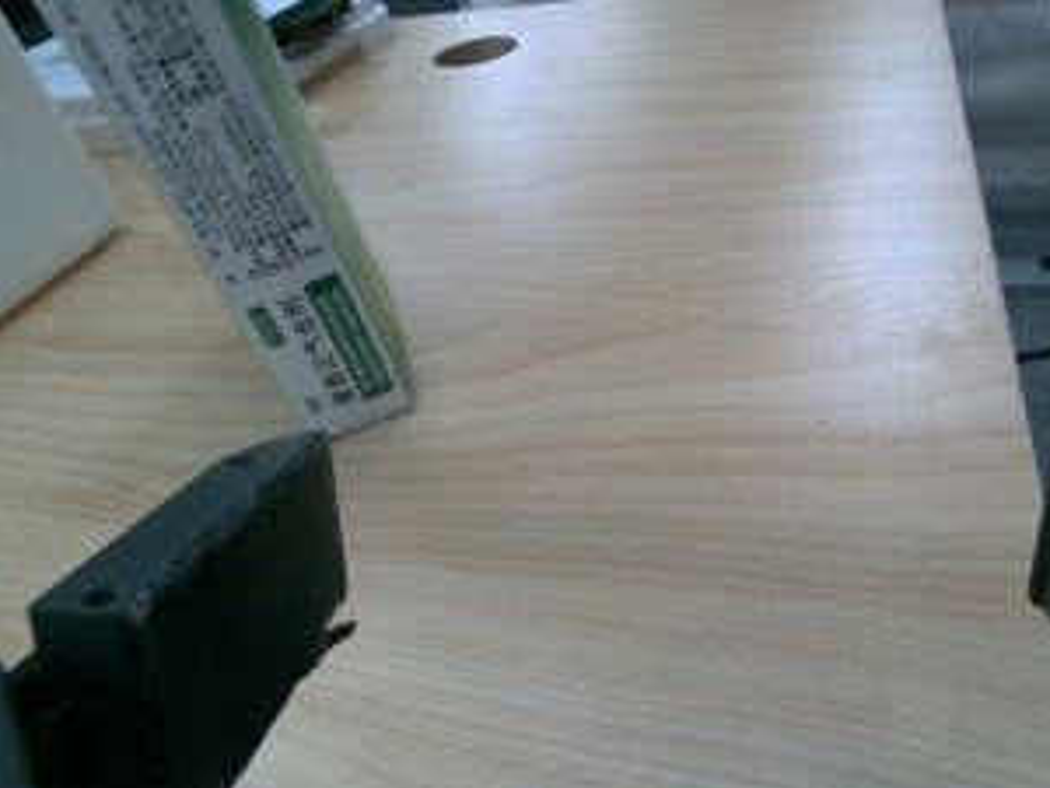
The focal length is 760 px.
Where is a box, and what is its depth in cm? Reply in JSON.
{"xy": [176, 57], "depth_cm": 13.7}
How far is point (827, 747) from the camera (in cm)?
12.4
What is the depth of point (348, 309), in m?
0.178
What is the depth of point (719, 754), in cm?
12.5
